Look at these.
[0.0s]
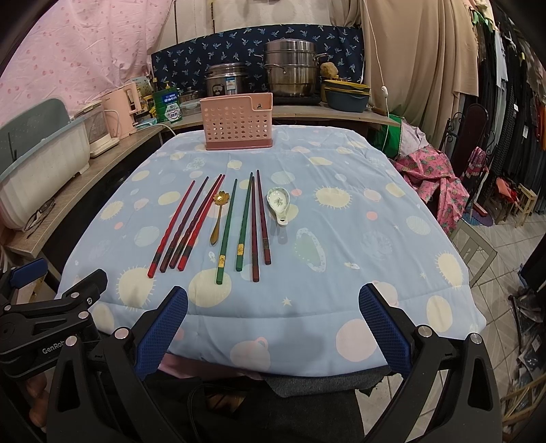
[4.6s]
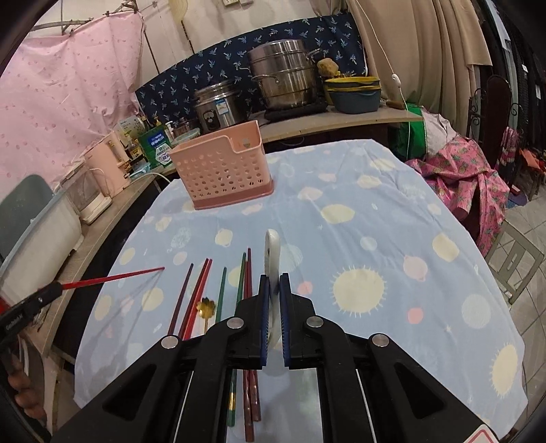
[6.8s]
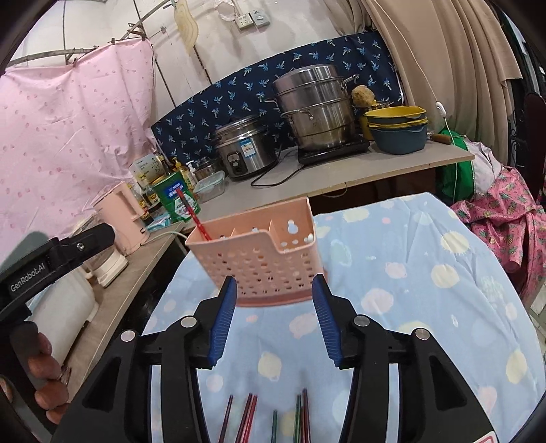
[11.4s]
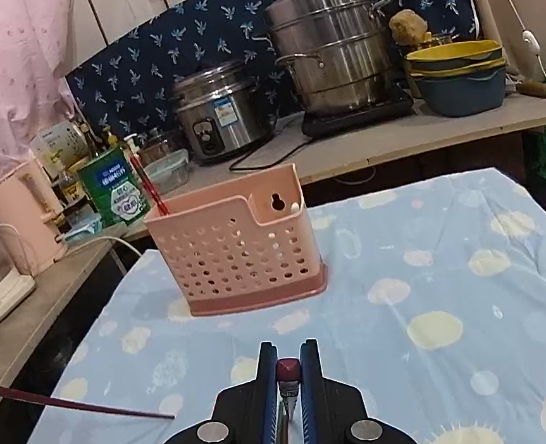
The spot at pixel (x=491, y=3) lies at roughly 898 millimetres from the camera.
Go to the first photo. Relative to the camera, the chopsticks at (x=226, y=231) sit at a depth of 291 millimetres.
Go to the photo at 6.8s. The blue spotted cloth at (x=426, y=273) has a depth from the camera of 260 millimetres.
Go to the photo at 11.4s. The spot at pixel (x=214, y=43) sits 1201 millimetres from the camera.
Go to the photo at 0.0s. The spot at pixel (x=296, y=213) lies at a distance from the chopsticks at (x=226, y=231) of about 108 millimetres.
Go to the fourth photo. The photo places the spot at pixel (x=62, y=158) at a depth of 1219 millimetres.
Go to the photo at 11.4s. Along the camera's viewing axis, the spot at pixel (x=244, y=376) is 368 millimetres out.
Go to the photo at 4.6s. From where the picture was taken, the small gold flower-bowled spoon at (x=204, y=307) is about 249 millimetres away.
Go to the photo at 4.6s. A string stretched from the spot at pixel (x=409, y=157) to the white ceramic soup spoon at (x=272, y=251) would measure 951 millimetres.
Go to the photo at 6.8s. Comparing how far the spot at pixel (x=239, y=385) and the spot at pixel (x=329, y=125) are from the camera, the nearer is the spot at pixel (x=239, y=385).
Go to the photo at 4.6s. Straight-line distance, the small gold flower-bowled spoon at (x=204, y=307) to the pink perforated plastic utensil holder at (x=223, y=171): 256 millimetres.
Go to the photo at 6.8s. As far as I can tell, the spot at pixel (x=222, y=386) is 227 millimetres from the camera.
